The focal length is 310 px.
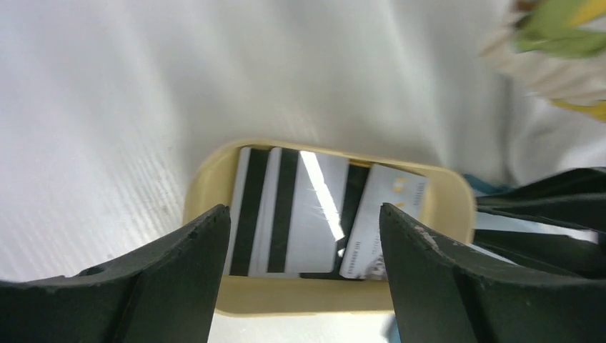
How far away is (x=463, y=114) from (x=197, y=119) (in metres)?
0.20

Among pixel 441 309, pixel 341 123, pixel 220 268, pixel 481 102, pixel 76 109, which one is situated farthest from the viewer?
pixel 481 102

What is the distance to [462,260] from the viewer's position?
0.08 m

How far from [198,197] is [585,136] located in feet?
0.97

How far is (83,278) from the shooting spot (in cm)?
6.7

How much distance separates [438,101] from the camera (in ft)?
0.79

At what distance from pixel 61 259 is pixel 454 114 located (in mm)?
290

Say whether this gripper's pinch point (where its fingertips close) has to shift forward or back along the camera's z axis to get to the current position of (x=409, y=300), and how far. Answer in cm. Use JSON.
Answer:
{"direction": "back", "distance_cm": 4.4}

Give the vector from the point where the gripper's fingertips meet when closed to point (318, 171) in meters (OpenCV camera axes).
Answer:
(0.009, -0.019, 0.054)

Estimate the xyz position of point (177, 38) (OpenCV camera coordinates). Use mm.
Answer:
(-78, -80, 183)

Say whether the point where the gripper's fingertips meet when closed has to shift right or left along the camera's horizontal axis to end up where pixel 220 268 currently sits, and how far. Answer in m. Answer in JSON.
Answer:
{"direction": "left", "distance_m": 0.035}

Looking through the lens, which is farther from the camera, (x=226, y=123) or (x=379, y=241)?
(x=379, y=241)

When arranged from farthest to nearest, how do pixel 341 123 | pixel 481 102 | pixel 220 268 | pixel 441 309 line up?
pixel 481 102 → pixel 341 123 → pixel 220 268 → pixel 441 309

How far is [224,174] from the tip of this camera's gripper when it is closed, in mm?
71

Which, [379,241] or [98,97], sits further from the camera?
[379,241]

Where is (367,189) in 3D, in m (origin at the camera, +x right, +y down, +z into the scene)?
(0.042, 0.012, 0.218)

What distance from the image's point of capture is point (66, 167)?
17.6cm

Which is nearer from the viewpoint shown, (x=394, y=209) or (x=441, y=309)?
(x=441, y=309)

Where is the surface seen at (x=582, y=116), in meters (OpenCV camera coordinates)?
(0.221, -0.045, 0.245)

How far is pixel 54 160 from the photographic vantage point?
0.17 m

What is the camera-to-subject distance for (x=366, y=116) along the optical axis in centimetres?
22.6

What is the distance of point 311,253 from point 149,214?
10.7cm

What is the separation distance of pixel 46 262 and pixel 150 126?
0.329ft

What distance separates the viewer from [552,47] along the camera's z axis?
0.339 feet

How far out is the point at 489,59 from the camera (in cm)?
12.6

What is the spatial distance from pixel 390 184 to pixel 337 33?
0.11 meters

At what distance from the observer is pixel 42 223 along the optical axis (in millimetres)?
177
